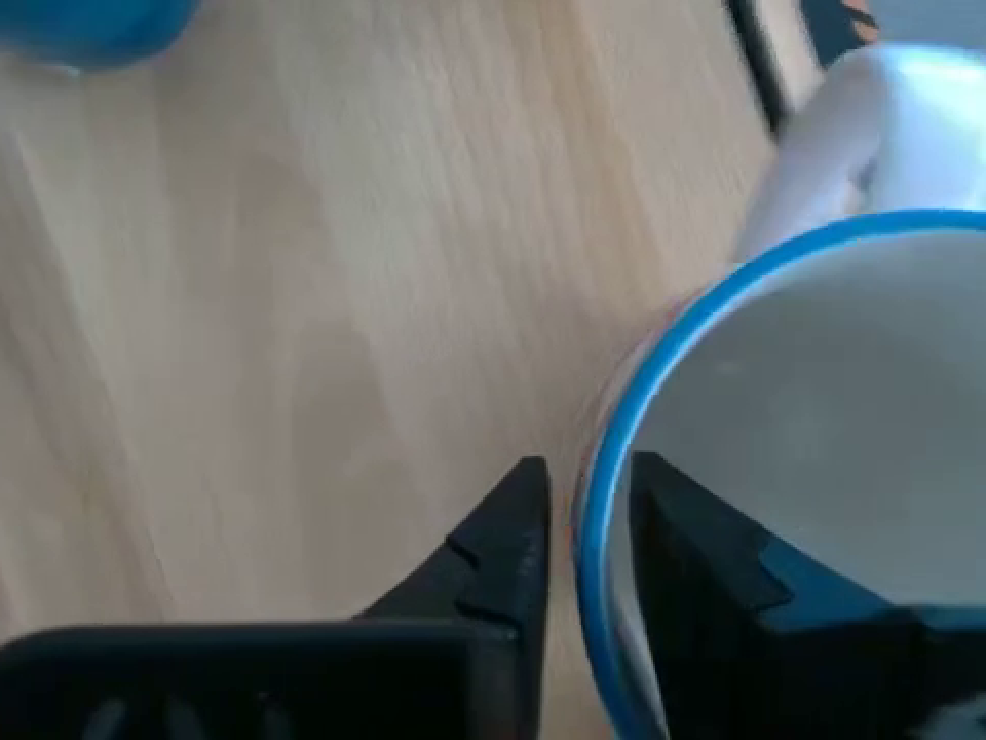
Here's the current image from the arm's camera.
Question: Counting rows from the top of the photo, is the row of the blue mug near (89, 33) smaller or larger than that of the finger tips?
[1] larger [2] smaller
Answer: 2

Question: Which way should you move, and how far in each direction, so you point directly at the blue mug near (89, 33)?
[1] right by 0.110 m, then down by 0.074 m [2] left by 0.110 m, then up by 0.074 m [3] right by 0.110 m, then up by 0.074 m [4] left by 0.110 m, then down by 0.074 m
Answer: 2

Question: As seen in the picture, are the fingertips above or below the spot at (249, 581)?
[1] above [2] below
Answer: 1

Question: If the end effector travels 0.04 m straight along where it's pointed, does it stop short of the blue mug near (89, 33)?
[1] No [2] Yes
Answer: 2

